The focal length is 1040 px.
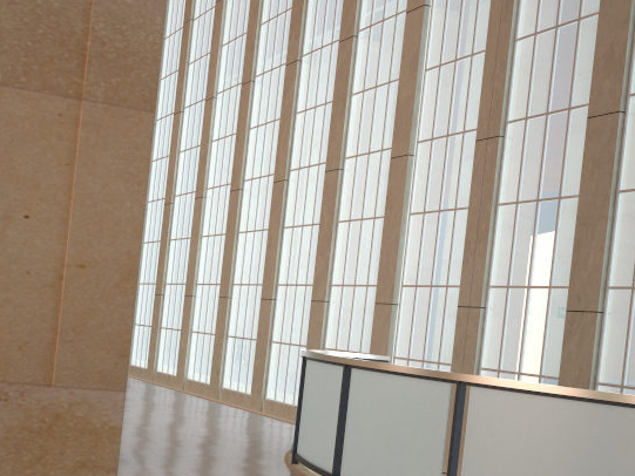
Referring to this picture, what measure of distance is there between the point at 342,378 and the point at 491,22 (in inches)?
448

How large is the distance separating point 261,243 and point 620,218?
1485 centimetres

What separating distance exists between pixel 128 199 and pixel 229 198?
26.7 meters

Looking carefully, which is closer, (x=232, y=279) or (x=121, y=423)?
(x=121, y=423)

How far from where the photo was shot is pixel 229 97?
3572 centimetres

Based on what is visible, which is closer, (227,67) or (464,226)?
(464,226)

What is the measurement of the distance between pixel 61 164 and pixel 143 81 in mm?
874

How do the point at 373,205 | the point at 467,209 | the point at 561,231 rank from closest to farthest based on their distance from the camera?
the point at 561,231, the point at 467,209, the point at 373,205

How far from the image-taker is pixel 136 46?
25.0 ft

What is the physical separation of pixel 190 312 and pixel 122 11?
28.9 meters

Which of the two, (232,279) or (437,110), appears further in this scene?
(232,279)

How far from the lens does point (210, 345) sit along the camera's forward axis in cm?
3438

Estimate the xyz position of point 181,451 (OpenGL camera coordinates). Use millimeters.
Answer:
(-2095, -3308, -15755)

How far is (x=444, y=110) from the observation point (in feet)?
78.8

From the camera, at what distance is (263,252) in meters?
31.6

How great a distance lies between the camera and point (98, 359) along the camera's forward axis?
7.39m

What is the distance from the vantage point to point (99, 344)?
740cm

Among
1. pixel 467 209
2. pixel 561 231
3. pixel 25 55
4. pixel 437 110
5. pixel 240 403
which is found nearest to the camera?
pixel 25 55

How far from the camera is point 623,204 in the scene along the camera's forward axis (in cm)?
1866

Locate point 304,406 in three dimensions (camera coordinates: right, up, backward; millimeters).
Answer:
(-188, -2514, -15428)

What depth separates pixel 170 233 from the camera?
3930 centimetres

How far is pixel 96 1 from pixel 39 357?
258 cm

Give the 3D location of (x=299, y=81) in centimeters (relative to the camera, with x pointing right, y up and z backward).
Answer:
(-55, 453, -3090)
